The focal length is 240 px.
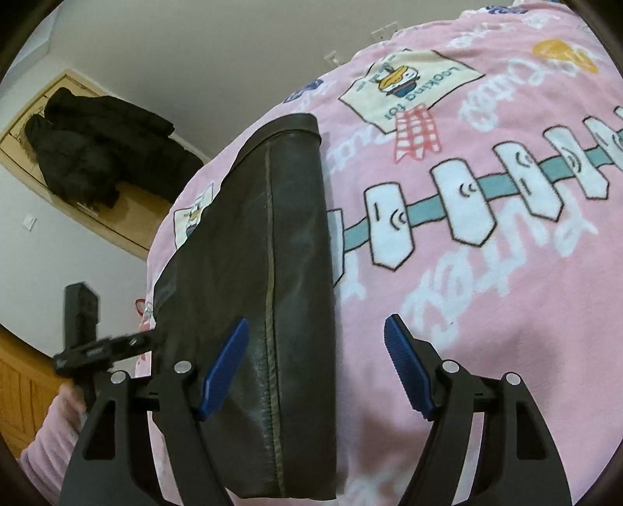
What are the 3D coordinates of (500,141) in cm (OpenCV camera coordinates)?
(15.9, -9.7, 13.8)

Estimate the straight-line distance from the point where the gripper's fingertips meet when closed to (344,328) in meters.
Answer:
0.048

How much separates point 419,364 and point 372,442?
0.279 ft

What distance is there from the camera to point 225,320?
0.202 metres

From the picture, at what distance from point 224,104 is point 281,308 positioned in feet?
5.551

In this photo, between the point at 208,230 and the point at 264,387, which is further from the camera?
the point at 208,230

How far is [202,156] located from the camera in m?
1.728

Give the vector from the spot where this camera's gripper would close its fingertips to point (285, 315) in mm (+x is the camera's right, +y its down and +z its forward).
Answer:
(-21, 6, 37)

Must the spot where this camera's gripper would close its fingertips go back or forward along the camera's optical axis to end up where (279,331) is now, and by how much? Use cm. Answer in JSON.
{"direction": "forward", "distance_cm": 3.2}

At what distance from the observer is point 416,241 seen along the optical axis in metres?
0.163

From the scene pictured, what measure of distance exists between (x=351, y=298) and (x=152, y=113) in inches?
67.30

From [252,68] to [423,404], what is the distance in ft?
5.364

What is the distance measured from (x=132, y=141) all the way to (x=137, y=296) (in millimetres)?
909

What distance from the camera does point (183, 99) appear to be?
123.5 centimetres

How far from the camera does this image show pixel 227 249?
0.785 feet

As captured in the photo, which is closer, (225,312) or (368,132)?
(225,312)

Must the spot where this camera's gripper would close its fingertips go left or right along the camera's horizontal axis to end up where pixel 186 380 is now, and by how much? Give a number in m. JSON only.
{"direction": "left", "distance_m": 0.045}

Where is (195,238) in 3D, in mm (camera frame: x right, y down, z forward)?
(-164, -24, 304)

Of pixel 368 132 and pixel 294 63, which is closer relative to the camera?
pixel 368 132

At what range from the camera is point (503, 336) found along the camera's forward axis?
9.8cm

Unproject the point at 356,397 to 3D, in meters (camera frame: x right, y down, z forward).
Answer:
(0.028, 0.092, 0.134)

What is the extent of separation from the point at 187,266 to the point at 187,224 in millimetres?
356

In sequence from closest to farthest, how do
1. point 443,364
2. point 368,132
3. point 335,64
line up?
point 443,364, point 368,132, point 335,64

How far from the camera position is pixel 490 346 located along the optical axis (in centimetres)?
10.1

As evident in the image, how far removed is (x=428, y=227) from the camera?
161mm

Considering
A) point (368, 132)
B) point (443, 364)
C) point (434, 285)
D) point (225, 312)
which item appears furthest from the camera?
point (368, 132)

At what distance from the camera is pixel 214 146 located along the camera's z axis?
66.05 inches
